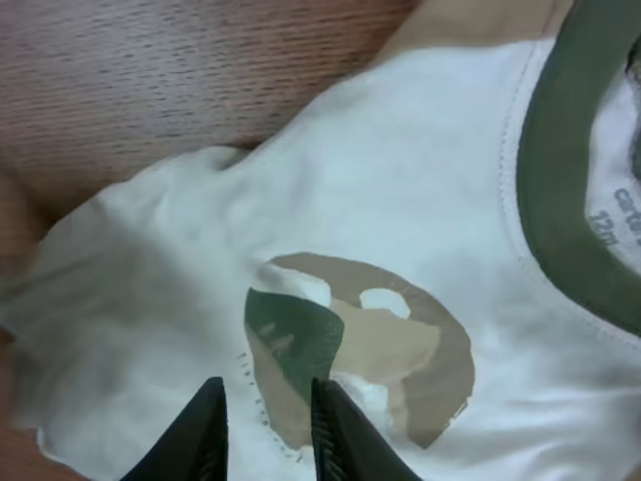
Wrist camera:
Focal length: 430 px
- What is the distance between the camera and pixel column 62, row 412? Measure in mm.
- 225 mm
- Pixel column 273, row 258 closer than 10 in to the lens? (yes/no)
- yes
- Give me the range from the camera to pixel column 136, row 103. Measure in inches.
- 6.2 in
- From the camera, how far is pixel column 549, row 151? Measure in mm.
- 121 mm
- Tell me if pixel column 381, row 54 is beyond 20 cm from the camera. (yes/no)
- no
